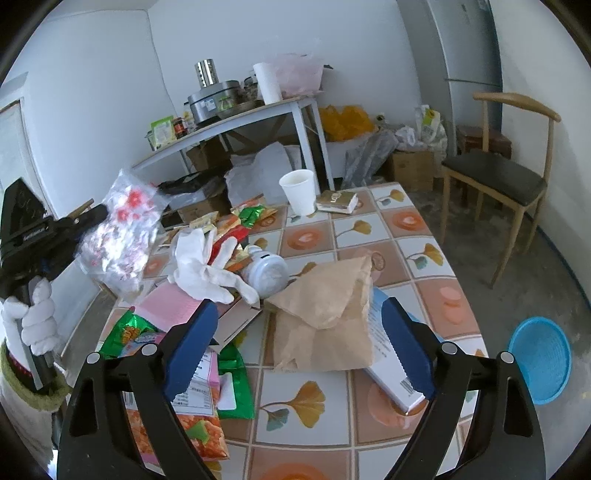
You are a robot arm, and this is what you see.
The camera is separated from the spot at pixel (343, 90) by 165.7 centimeters.
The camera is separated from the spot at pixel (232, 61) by 161.0 centimeters.
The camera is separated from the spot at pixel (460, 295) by 25.0 centimeters.
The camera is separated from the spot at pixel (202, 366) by 20.2 centimeters.
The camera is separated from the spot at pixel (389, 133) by 119.6 centimeters.
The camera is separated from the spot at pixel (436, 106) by 130.9 centimeters.
